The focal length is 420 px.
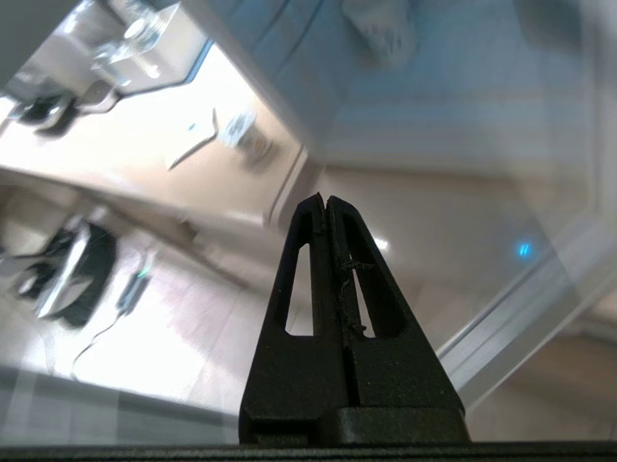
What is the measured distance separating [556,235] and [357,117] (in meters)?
0.265

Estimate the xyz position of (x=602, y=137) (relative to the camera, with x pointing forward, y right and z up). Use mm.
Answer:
(372, 254, 81)

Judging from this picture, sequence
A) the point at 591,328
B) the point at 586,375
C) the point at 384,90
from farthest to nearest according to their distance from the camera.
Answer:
the point at 586,375
the point at 384,90
the point at 591,328

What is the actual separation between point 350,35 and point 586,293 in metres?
0.382

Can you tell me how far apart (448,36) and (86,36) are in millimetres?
896

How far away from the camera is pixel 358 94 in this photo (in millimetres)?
552

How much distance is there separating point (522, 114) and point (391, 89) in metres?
0.167

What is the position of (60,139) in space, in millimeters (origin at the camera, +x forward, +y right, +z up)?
(1281, -779, 288)

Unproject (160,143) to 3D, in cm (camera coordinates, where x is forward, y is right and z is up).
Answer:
(91.4, -32.7, 19.4)

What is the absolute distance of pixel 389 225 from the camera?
50.4cm

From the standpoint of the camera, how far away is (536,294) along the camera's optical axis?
390 mm

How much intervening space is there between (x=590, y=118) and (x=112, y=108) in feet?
3.806

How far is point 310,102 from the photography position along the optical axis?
502mm

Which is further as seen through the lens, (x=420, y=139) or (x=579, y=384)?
(x=579, y=384)

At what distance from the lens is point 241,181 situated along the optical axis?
0.694m

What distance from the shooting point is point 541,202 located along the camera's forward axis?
1.371 ft

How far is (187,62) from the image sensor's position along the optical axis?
0.948 meters

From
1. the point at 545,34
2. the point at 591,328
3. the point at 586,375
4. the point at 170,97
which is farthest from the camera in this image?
the point at 170,97

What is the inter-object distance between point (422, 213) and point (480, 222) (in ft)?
0.215

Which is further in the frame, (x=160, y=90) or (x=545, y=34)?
(x=160, y=90)

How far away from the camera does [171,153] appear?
86.5cm

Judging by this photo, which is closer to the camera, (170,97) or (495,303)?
(495,303)

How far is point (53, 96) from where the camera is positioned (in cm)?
128.6
